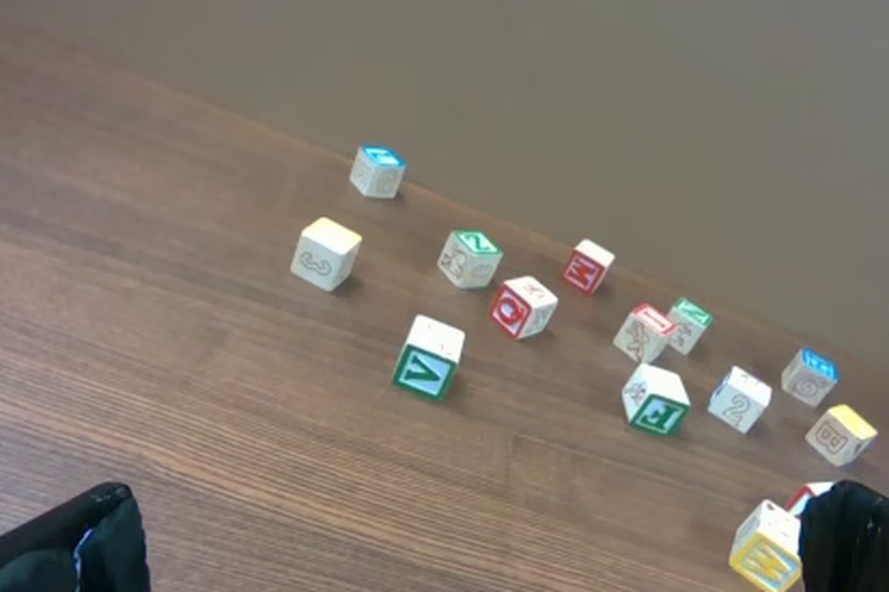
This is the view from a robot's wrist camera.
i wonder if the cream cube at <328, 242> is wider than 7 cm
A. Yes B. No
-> B. No
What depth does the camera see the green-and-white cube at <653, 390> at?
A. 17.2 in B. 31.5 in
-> A. 17.2 in
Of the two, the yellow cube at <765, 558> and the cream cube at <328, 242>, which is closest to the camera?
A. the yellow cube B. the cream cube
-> A. the yellow cube
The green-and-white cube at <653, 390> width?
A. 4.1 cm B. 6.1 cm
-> A. 4.1 cm
